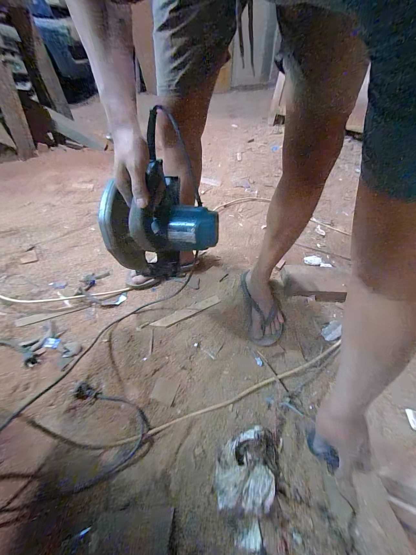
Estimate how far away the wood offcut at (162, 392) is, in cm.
58.1
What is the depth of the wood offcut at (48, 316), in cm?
69.1
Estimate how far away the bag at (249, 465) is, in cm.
47.0
